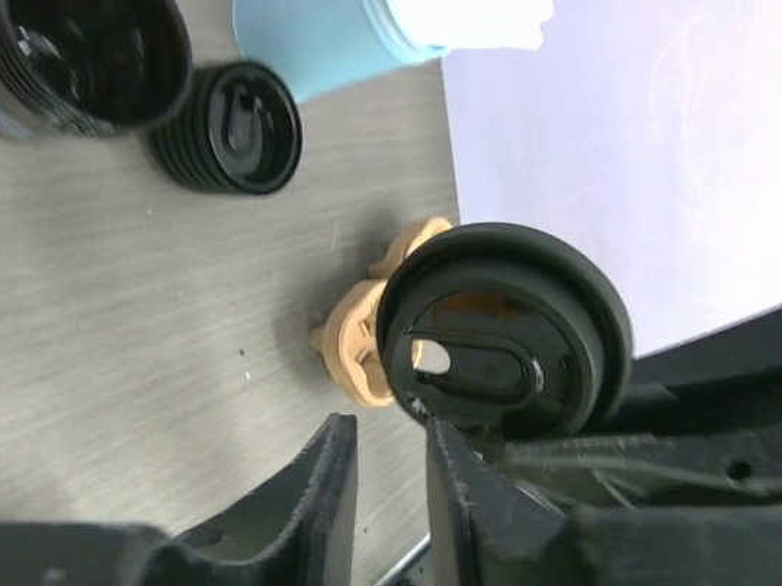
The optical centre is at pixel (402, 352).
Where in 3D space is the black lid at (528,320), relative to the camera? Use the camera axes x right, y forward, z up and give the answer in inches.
(1.5, 7.0, 0.4)
